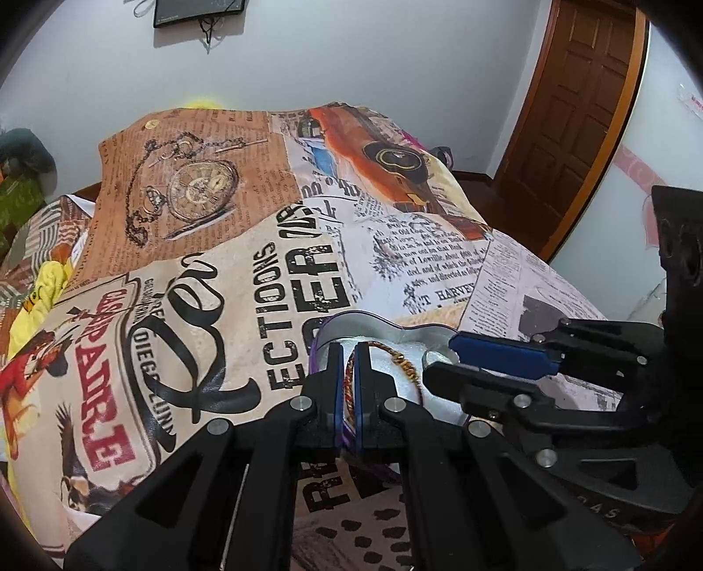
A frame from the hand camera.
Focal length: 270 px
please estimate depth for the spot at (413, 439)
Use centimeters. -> 6.2cm.
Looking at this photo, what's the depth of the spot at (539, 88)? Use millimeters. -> 1183mm.
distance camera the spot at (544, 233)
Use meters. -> 1.541m.
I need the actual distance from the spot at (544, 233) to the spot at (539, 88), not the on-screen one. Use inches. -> 43.1in.
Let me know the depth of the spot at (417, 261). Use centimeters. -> 24.2cm.
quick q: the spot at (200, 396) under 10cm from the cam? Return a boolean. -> False
